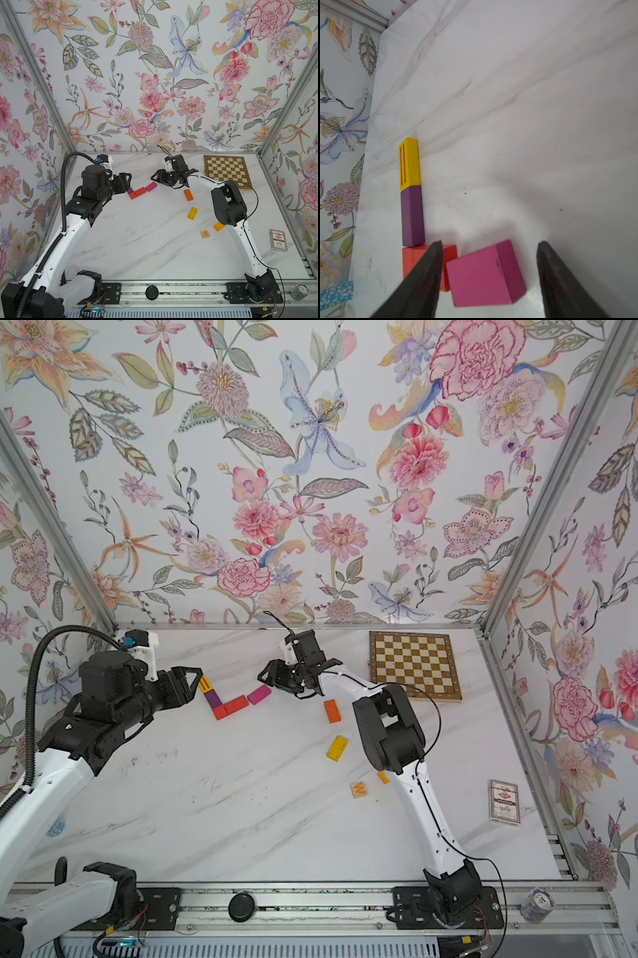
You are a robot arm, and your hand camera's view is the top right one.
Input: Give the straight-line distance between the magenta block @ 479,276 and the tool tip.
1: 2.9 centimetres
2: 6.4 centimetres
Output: 1: 2.9 centimetres
